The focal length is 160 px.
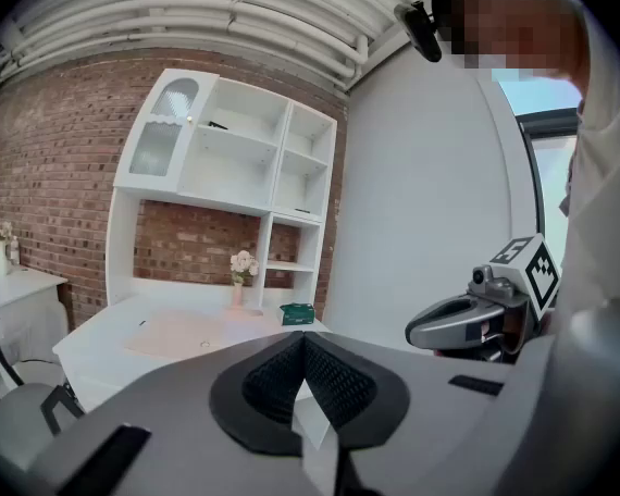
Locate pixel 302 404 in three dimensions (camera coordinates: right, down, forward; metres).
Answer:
(-0.015, 0.407, 0.328)

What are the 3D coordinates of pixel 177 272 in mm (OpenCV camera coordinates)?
(-757, 139, 779)

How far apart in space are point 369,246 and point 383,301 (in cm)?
35.7

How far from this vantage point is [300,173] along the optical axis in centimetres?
99.3

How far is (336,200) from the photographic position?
1.308 meters

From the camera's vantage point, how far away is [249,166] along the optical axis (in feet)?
2.879

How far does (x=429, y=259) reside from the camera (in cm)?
70.2

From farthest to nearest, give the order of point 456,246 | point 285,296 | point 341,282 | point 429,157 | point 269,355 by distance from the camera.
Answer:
point 341,282 > point 285,296 > point 429,157 > point 456,246 > point 269,355

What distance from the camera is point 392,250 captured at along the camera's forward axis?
2.913ft

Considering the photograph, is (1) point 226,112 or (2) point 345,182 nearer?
(1) point 226,112

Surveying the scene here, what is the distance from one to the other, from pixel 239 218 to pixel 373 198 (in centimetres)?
86.6

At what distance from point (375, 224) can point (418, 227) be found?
0.923 feet

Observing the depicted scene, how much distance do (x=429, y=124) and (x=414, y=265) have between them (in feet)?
2.673

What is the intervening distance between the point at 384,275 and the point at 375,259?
0.119m

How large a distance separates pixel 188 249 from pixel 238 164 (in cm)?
56.9

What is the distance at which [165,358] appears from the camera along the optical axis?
0.309 metres

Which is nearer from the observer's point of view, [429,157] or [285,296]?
[429,157]

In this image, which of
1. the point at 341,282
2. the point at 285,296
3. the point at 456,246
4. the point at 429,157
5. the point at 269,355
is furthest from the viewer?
the point at 341,282

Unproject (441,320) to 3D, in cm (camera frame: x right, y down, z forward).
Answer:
(13.9, 7.6, 13.9)

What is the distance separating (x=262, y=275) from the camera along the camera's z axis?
2.394 feet

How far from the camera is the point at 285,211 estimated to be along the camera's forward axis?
758 millimetres

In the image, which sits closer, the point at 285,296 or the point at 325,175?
the point at 325,175

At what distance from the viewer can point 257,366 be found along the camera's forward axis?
6.0 centimetres
